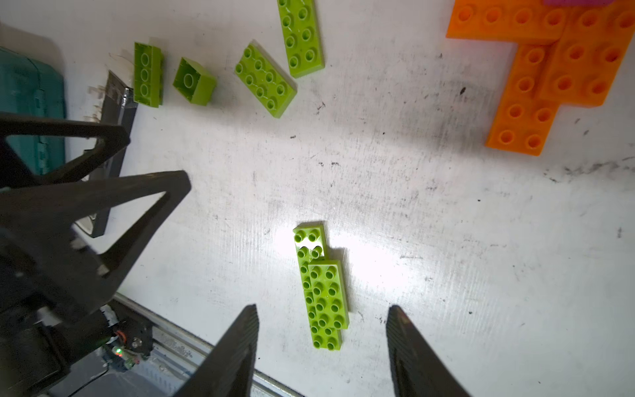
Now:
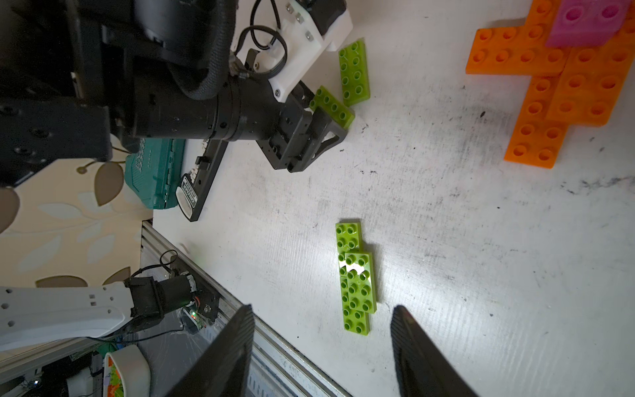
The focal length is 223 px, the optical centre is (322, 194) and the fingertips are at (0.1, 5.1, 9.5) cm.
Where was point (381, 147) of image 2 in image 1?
[342, 132]
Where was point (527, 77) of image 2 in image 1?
[514, 45]
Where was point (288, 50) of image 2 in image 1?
out of view
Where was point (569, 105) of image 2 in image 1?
[566, 82]
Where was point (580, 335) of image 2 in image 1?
[553, 322]
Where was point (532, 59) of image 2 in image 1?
[529, 20]
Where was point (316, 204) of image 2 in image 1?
[266, 206]
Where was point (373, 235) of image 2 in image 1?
[339, 238]
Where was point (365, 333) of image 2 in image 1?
[338, 348]
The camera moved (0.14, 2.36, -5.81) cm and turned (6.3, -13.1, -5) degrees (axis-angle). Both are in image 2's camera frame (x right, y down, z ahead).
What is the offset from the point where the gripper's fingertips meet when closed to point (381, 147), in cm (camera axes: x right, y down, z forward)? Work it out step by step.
In image 1: (342, 132)
Lens distortion: small
Corrected for the turn = (342, 132) rotated by (-6.3, 13.1, 5) degrees = (399, 160)
Disparity in x = 399 - 381 = 18 px
Pixels from centre = 399 - 322 = 77 px
Depth = (focal length * move right - pixels from centre * move ahead) / disparity = (223 * 0.14 - 77 * (-5.81)) / 18 = (31.22 - (-447.37)) / 18 = 478.59 / 18 = 26.6 cm
Right of the camera ≈ 7.0 cm
Down from the camera ≈ -5.2 cm
From the fingertips = (right, down, depth) - fingertips = (7.0, -5.2, 26.6) - (0.1, 5.1, 9.5) = (6.9, -10.3, 17.1) cm
Between the fingers? no
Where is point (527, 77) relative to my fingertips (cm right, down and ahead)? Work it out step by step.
In image 1: (514, 45)
Lens distortion: small
Corrected for the turn = (514, 45) rotated by (-6.3, 13.1, 5) degrees = (622, 66)
Disparity in x = 622 - 527 = 95 px
Pixels from centre = 622 - 322 = 300 px
Depth = (focal length * move right - pixels from centre * move ahead) / disparity = (223 * 0.14 - 300 * (-5.81)) / 95 = (31.22 - (-1743)) / 95 = 1774.22 / 95 = 18.7 cm
Right of the camera ≈ 17.2 cm
Down from the camera ≈ -9.1 cm
From the fingertips = (right, down, depth) - fingertips = (17.2, -9.1, 18.7) - (0.1, 5.1, 9.5) = (17.1, -14.2, 9.2) cm
Between the fingers? no
